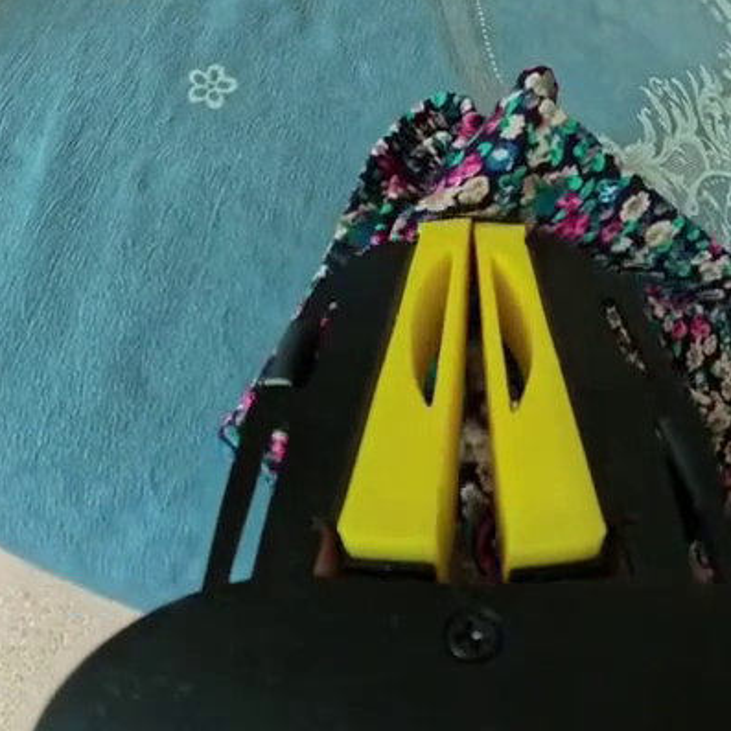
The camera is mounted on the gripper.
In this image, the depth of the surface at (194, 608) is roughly 2.4 inches.
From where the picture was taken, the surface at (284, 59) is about 9.1 inches away.
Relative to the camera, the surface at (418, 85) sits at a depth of 9.8 inches.
